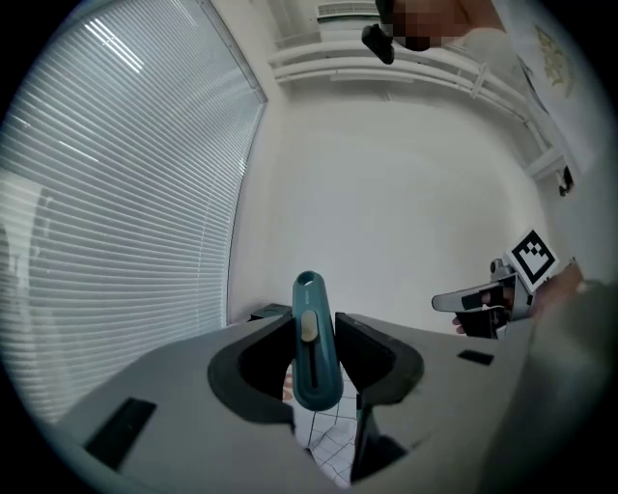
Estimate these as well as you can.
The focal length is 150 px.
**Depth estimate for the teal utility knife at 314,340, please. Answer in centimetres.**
9.8

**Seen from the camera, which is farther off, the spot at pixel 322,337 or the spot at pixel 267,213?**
spot at pixel 267,213

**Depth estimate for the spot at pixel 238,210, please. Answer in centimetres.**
73.6

